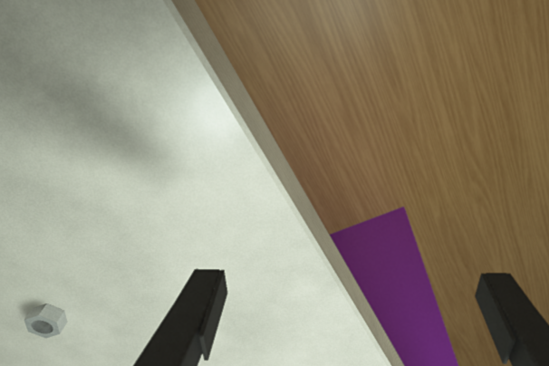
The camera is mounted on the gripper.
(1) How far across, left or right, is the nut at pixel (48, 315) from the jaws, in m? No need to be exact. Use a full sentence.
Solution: The left/right gap between the gripper fingers and the nut at pixel (48, 315) measures 0.16 metres to the left.
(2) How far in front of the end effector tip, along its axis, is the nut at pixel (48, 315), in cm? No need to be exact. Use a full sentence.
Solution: The nut at pixel (48, 315) lies ahead of the gripper tips, along the gripper axis, by 4 centimetres.
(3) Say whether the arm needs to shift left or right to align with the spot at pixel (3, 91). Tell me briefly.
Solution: The spot at pixel (3, 91) lies to the gripper's left.
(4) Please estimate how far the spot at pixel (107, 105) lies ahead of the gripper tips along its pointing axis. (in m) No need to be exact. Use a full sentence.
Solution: The axial distance from the jaws to the spot at pixel (107, 105) is 0.05 metres.
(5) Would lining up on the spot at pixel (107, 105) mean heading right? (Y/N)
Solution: N
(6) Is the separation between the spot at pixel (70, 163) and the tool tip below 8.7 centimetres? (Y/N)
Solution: N
